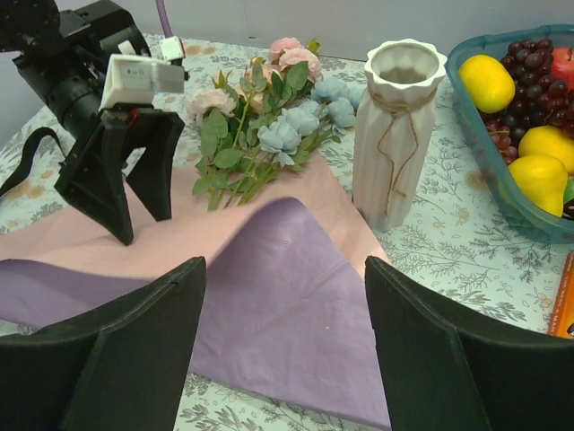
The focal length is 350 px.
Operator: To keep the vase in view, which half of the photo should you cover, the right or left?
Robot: left
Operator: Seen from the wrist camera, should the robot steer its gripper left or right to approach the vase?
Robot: right
